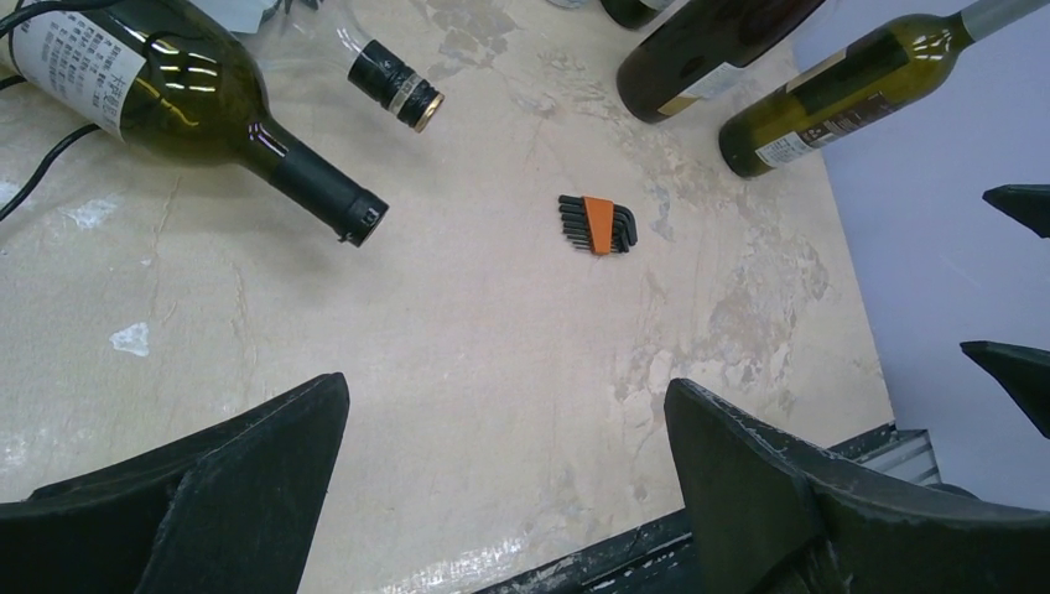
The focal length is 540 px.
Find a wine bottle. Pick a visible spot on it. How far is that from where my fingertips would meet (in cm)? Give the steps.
Where the fingertips would meet: pixel (505, 387), depth: about 14.8 cm
Wine bottle: pixel (890, 68), depth: about 45.5 cm
Ahead = object depth - fingertip depth = 45.5 - 14.8 = 30.7 cm
Right of the fingertips: about 31.6 cm
Down from the fingertips: about -22.3 cm
Straight-line distance = sqrt(ahead^2 + right^2 + down^2) = sqrt(30.7^2 + 31.6^2 + (-22.3)^2) = 49.4 cm
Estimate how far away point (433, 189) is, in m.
0.388
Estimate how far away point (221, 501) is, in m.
0.088
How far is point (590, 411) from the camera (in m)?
0.418
